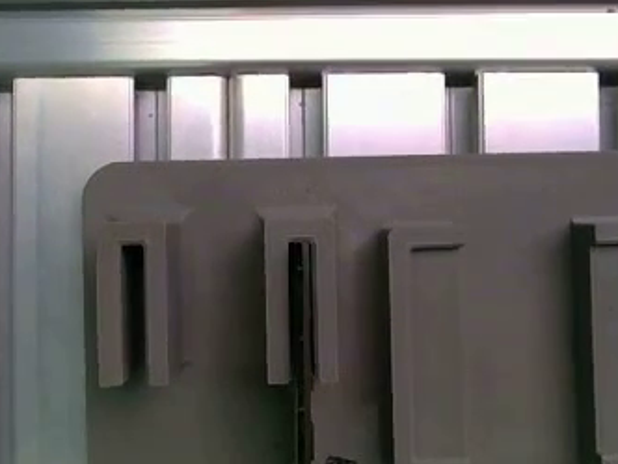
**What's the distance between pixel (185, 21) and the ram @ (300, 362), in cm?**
~8.9 cm.

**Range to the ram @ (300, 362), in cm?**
~16.6 cm.

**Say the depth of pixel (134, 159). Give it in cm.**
~18.5 cm.

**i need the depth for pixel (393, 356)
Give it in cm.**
~17.4 cm.

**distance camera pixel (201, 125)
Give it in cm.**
~18.5 cm.

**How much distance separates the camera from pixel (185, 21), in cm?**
~18.4 cm.

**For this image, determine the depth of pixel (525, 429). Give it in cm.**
~18.6 cm.

